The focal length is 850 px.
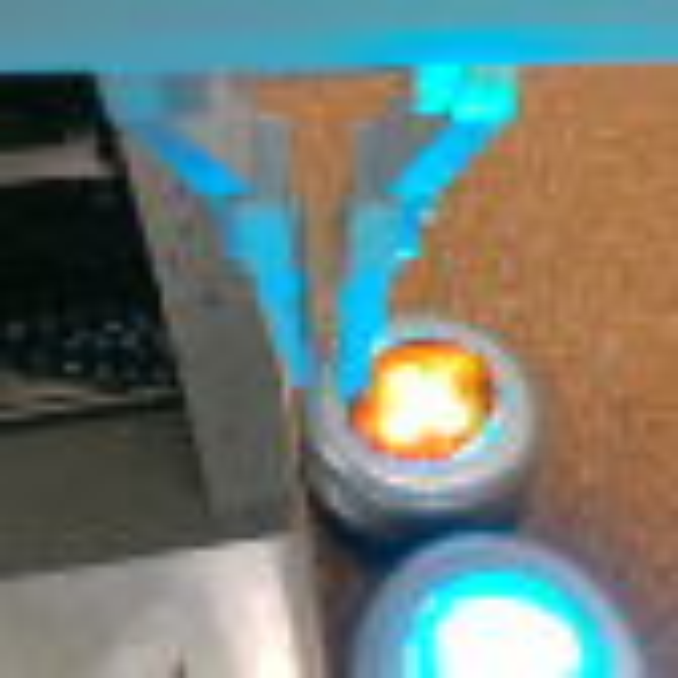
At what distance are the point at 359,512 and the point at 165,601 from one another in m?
0.464

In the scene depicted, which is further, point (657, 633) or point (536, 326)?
point (536, 326)

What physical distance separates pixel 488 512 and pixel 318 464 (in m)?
0.047

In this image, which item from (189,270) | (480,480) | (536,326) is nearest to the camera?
(480,480)

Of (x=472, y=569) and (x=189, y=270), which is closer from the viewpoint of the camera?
(x=472, y=569)

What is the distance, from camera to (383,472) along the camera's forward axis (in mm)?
222

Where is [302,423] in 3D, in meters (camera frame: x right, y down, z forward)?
(-0.012, 0.024, 0.240)

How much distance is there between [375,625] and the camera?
199 mm

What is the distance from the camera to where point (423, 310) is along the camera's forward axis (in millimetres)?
307

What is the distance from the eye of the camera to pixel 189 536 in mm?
1655

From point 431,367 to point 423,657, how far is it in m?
0.078

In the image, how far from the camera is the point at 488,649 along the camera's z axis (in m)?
0.190

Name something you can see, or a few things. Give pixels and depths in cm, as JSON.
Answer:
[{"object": "red led light", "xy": [431, 407], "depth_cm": 22.8}]

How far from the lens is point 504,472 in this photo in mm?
224

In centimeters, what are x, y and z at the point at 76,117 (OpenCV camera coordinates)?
(-49.3, -41.0, 156.6)

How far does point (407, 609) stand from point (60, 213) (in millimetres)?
1425

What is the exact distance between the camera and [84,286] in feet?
5.333

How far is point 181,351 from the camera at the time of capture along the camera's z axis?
4.475 feet
